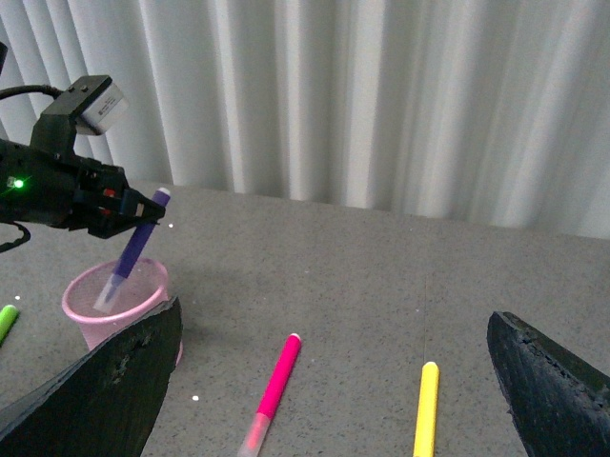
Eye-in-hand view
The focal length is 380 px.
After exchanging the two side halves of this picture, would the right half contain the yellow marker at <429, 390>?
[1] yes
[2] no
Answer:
[2] no
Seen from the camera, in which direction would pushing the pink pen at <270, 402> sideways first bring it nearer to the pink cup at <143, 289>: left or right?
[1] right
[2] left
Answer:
[2] left
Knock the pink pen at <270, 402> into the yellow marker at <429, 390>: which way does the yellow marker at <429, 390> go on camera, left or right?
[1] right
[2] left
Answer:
[1] right
